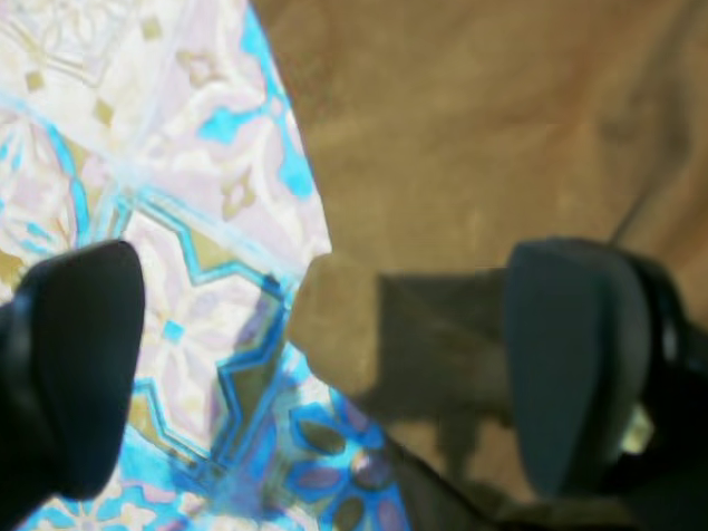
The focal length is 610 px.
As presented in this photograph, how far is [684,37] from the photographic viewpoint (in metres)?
0.176

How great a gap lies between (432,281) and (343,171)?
4.8 centimetres

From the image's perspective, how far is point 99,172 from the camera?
0.751 feet

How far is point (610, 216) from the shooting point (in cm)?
19.0

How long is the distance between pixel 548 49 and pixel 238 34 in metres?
0.103

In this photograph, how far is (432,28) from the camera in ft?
0.631

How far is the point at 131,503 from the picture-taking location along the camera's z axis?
23.3 centimetres

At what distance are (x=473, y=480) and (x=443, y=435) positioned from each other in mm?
16

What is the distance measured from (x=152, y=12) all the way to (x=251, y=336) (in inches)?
4.73

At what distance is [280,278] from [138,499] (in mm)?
107

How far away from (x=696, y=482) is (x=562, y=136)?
140 mm

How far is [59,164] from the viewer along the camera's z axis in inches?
9.13

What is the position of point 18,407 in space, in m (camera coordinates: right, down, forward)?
(-0.041, 0.017, 0.071)

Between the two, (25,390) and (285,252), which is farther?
(285,252)

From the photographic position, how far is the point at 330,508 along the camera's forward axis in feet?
0.707

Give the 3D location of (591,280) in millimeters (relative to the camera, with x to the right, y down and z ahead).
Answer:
(29, 2, 75)

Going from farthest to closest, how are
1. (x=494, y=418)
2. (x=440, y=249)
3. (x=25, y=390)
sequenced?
(x=440, y=249)
(x=494, y=418)
(x=25, y=390)

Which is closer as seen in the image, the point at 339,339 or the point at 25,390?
the point at 25,390

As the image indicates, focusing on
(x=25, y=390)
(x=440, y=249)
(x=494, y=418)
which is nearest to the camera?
(x=25, y=390)

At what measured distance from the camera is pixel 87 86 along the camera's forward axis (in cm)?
22.8

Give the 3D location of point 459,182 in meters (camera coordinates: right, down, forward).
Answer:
(0.034, -0.027, 0.200)

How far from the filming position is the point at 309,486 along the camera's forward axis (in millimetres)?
217
